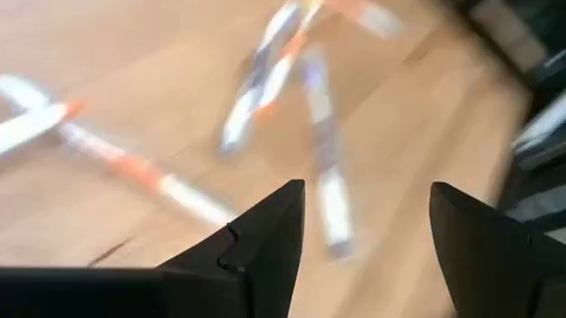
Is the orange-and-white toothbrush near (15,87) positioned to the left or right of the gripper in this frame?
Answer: Left.
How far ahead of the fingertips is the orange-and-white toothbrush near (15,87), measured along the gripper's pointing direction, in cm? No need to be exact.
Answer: ~13 centimetres.
